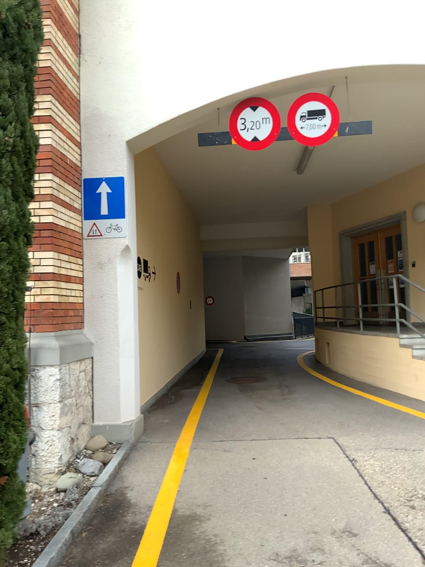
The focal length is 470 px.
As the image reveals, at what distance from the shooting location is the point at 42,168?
4.52 meters

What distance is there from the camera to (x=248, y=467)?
423cm

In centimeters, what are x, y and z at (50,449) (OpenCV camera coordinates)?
(-148, 159, 432)

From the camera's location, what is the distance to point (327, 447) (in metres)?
4.64

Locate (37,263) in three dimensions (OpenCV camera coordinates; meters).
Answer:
(-1.66, -0.13, 4.48)

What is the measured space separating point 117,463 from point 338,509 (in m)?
2.08

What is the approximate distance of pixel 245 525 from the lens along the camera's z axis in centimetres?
325

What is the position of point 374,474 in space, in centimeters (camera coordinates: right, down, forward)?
(138, 167, 400)

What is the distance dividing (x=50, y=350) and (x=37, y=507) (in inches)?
53.9

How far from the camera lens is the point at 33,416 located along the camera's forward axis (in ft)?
13.9

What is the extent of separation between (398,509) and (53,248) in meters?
3.70

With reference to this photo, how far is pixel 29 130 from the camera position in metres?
2.76

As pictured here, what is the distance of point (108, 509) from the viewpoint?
3.58 meters

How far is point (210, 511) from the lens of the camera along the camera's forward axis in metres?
3.46

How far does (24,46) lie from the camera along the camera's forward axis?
2742mm
